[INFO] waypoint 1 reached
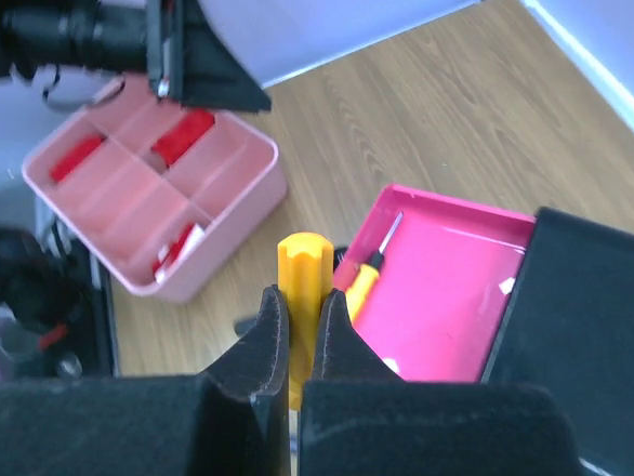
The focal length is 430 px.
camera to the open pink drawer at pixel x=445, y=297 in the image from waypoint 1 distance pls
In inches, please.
The distance from the camera to the open pink drawer at pixel x=445, y=297 in the image from waypoint 1 comes out to 14 inches.
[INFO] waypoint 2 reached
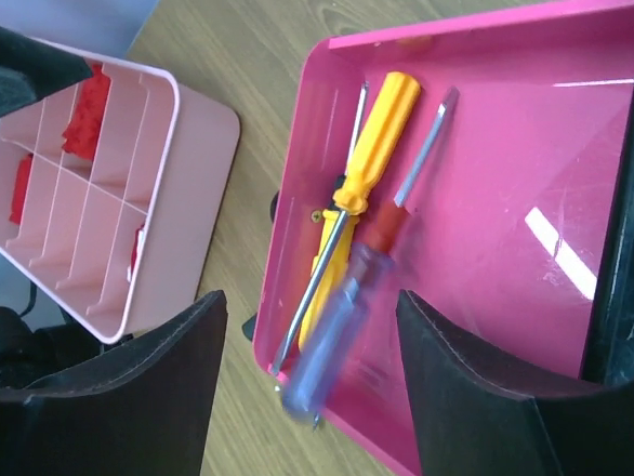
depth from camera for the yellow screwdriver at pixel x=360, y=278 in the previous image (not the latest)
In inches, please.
From the lens, the yellow screwdriver at pixel x=360, y=278 in the previous image (not the latest) is about 15 inches away.
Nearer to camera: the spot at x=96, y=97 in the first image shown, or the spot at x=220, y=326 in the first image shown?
Out of the spot at x=96, y=97 in the first image shown and the spot at x=220, y=326 in the first image shown, closest to the camera is the spot at x=220, y=326 in the first image shown.
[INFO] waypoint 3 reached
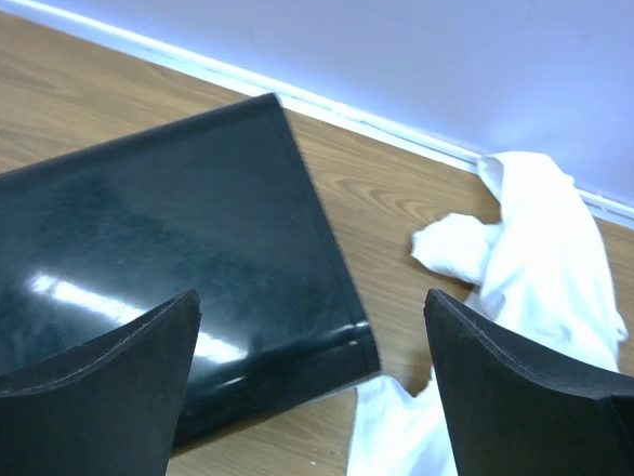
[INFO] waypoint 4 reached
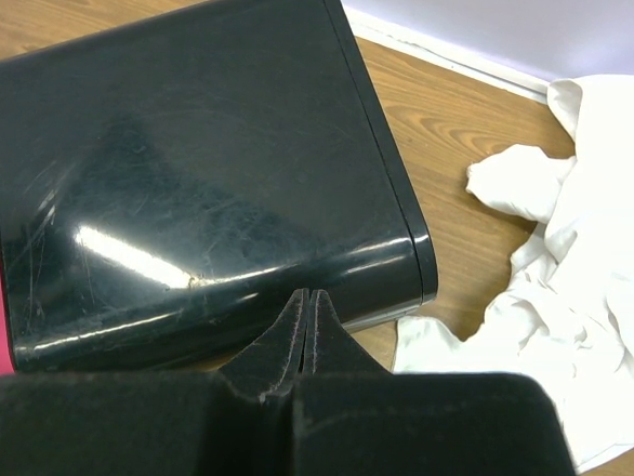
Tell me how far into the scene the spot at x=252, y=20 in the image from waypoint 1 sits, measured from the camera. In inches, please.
Relative to the camera, the spot at x=252, y=20 in the image from waypoint 1 sits at a depth of 25 inches.
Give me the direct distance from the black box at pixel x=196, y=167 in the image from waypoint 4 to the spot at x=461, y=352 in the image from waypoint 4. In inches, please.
The Euclidean distance from the black box at pixel x=196, y=167 in the image from waypoint 4 to the spot at x=461, y=352 in the image from waypoint 4 measures 10 inches.
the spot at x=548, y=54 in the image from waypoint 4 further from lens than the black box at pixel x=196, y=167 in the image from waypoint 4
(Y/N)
Y
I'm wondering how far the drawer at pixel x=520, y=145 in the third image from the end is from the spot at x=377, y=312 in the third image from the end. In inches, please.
distance from the spot at x=377, y=312 in the third image from the end to the drawer at pixel x=520, y=145 in the third image from the end is roughly 4 inches
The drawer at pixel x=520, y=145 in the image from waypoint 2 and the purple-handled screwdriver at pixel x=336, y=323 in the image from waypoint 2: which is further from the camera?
Comparing the purple-handled screwdriver at pixel x=336, y=323 in the image from waypoint 2 and the drawer at pixel x=520, y=145 in the image from waypoint 2, the more distant object is the purple-handled screwdriver.
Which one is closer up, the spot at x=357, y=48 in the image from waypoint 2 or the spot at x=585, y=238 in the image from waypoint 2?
In the comparison between the spot at x=357, y=48 in the image from waypoint 2 and the spot at x=585, y=238 in the image from waypoint 2, the closer to the camera is the spot at x=585, y=238 in the image from waypoint 2.
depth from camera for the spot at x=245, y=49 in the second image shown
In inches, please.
The spot at x=245, y=49 in the second image shown is at a depth of 16 inches.
